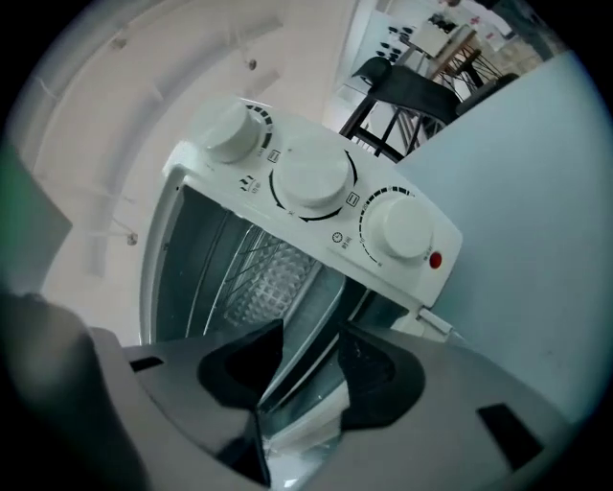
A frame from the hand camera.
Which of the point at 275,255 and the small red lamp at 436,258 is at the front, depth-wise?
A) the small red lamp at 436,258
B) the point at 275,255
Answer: A)
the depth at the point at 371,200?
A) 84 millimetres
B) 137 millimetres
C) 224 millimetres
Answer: A)
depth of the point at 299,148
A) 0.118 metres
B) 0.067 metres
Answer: B)
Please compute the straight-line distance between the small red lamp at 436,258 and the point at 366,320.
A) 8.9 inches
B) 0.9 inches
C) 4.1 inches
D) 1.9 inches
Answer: C)
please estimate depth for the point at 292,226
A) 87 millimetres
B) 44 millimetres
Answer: A)
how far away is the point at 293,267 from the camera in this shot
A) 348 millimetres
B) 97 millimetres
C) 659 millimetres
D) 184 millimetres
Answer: A)
